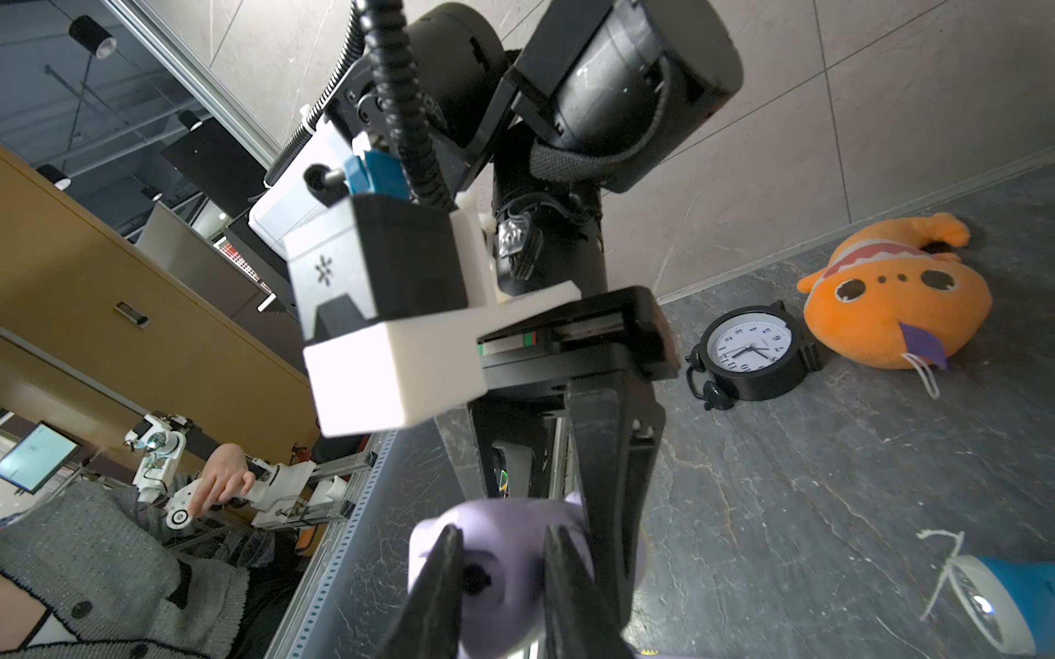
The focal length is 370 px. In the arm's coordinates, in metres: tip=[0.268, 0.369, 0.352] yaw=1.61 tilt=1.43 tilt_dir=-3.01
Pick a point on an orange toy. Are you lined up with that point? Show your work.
Orange toy: pixel (895, 300)
Spot straight below the gripper: (530, 556)
Gap right in the picture: about 0.235 m
Gap up in the picture: about 0.223 m
Picture right, in the arm's axes = (cos(yaw), sin(yaw)) = (cos(1.61), sin(1.61)) = (-0.039, 0.999)
Picture up, in the arm's axes = (-sin(yaw), cos(yaw)) = (-0.999, -0.039)
Move = gap right * picture right + gap up * picture up = 0.235 * (-0.039, 0.999) + 0.223 * (-0.999, -0.039) = (-0.232, 0.226) m
Target = tip + move = (0.268, 0.369) + (-0.232, 0.226) = (0.036, 0.595) m
Length of the move = sqrt((-0.232)^2 + 0.226^2) = 0.324 m
Lined up (within 0.02 m)? 0.324 >= 0.02, so no
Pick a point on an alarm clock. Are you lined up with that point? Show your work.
Alarm clock: pixel (756, 351)
Spot straight below the gripper: (530, 556)
Gap right in the picture: about 0.140 m
Gap up in the picture: about 0.283 m
Picture right, in the arm's axes = (cos(yaw), sin(yaw)) = (cos(1.61), sin(1.61)) = (-0.039, 0.999)
Picture up, in the arm's axes = (-sin(yaw), cos(yaw)) = (-0.999, -0.039)
Move = gap right * picture right + gap up * picture up = 0.140 * (-0.039, 0.999) + 0.283 * (-0.999, -0.039) = (-0.288, 0.129) m
Target = tip + move = (0.268, 0.369) + (-0.288, 0.129) = (-0.020, 0.498) m
Length of the move = sqrt((-0.288)^2 + 0.129^2) = 0.316 m
Lined up (within 0.02 m)? 0.316 >= 0.02, so no
